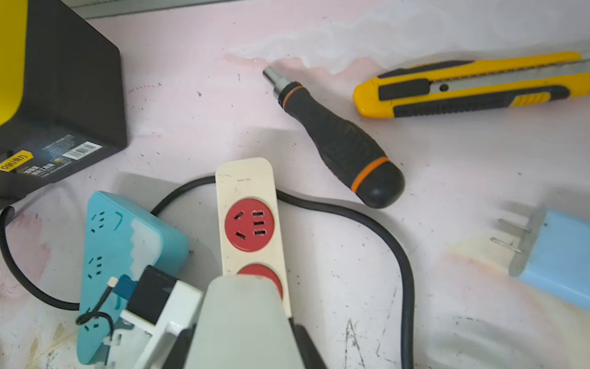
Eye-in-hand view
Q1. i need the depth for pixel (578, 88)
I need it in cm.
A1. 21.8 centimeters.

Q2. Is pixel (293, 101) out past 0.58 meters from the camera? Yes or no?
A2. No.

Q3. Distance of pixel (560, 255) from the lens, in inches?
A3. 7.7 inches.

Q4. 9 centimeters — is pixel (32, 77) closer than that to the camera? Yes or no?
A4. No.

